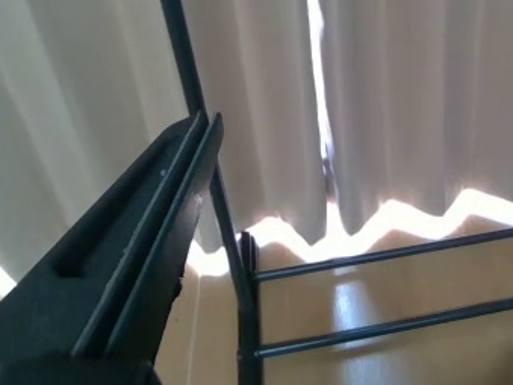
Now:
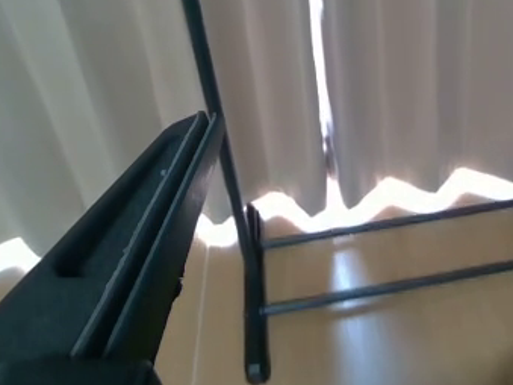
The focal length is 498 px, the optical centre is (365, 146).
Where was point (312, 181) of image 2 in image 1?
[311, 205]
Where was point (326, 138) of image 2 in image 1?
[325, 159]
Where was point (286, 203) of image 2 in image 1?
[284, 230]
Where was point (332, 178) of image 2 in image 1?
[332, 201]
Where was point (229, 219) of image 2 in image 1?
[220, 248]
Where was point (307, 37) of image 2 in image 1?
[307, 56]
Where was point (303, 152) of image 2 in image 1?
[301, 173]
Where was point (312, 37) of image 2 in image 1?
[312, 56]
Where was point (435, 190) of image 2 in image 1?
[441, 213]
